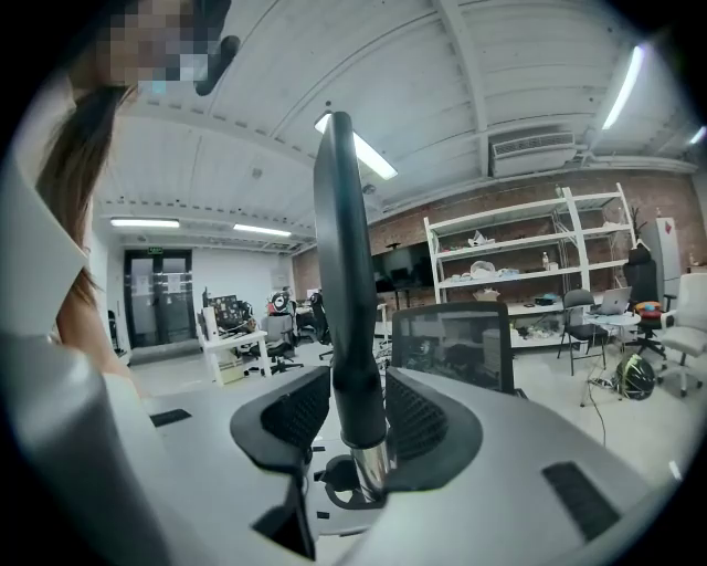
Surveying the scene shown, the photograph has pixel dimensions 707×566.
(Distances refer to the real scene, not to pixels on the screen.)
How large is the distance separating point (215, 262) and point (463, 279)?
234.99 inches

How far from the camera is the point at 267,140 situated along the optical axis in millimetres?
1463

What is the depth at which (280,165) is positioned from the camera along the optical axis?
2023 millimetres

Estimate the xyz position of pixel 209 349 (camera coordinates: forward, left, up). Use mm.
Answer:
(1157, 1335, -565)

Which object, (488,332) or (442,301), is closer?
(488,332)

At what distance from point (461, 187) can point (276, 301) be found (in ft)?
12.185

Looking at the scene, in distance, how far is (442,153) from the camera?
203.8 cm

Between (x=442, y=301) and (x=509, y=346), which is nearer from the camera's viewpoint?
(x=509, y=346)

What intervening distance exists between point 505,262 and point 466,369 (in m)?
2.661

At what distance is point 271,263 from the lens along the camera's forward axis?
5.338 meters

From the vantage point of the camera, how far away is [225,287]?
417.6cm

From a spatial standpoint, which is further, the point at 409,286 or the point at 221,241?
the point at 221,241

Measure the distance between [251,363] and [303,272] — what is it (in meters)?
3.466

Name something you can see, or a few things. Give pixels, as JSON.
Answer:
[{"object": "black nozzle", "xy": [345, 278]}]

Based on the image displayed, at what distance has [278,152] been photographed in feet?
5.204

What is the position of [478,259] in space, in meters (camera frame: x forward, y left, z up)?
(2.460, -2.049, 0.472)

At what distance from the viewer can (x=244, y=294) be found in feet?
15.050

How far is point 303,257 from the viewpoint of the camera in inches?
217.20
